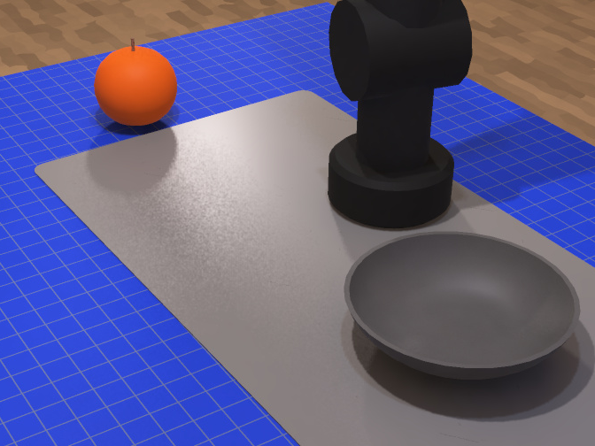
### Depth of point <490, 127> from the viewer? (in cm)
85.5 centimeters

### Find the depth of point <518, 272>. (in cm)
65.2 centimeters

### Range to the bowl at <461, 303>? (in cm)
64.9 centimeters

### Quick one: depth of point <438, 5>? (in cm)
67.2 centimeters

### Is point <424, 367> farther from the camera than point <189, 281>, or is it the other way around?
point <189, 281>

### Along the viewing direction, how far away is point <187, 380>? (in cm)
59.5 centimeters

